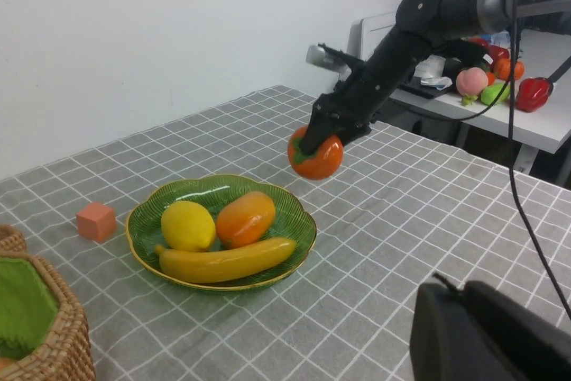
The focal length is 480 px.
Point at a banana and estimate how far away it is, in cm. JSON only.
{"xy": [226, 265], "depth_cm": 58.2}
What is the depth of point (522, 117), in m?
1.211
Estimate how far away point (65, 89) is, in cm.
79.1
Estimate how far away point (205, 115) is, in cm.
105.3
